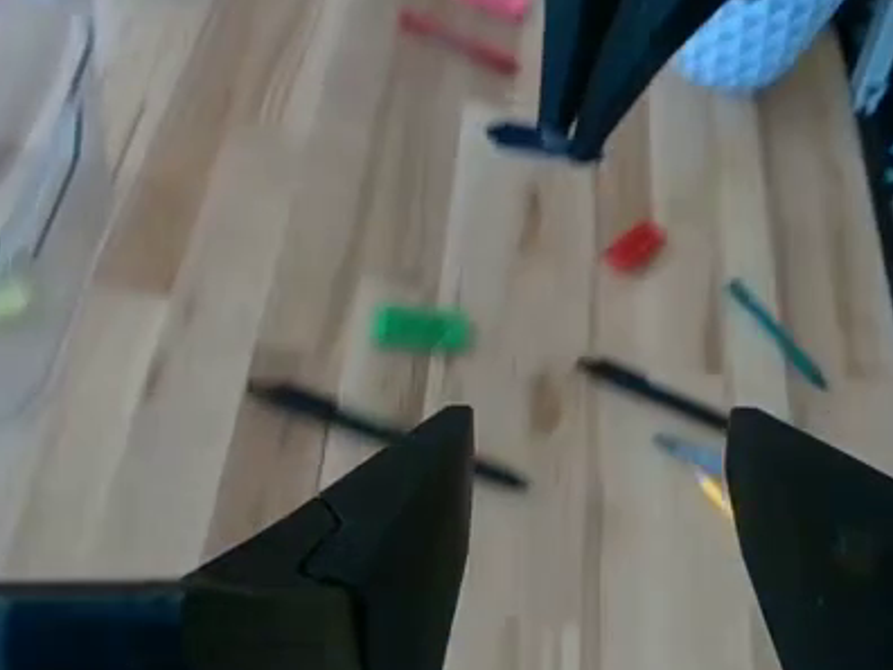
1. Left of the end effector or right of it, where's the blue pen at 738,289? Answer in JSON.
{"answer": "right"}
2. if the hand moves 0.1 m straight ahead, does it still fall short of the blue pen at 738,289
Answer in JSON.
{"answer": true}
